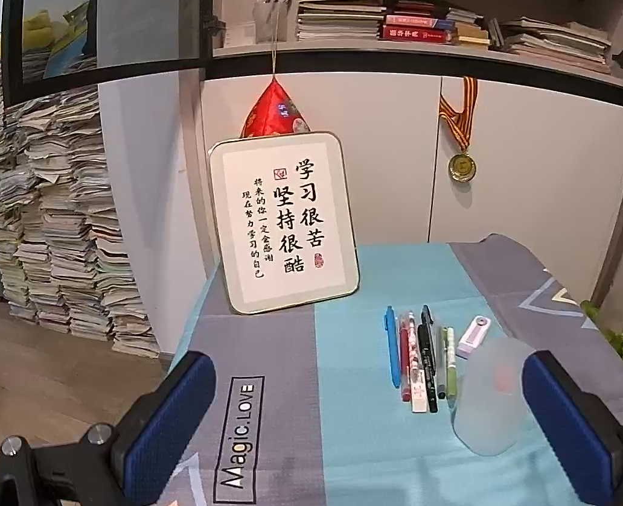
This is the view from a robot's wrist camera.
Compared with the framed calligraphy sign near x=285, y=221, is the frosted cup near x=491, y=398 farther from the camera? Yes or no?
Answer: no
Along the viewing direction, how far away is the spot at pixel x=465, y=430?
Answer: 29.8 cm
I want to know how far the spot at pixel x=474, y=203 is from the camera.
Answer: 78.8 cm
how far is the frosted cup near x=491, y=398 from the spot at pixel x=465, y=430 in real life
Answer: 6.4 cm
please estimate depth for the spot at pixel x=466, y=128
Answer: 70.1 cm
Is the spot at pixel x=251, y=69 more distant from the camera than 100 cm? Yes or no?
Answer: no
